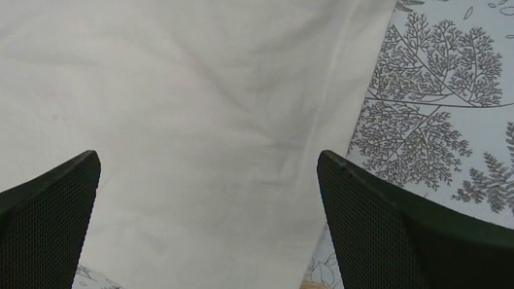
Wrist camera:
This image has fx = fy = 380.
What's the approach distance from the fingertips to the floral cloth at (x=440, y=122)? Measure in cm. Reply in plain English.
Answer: The floral cloth at (x=440, y=122) is 5.8 cm ahead.
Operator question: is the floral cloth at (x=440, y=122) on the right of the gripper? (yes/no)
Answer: yes
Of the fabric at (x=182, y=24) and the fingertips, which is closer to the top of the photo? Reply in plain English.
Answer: The fabric at (x=182, y=24) is closer to the top edge than the fingertips.
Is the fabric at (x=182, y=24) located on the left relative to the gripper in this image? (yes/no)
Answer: yes
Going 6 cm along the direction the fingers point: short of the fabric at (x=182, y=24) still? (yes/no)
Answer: yes
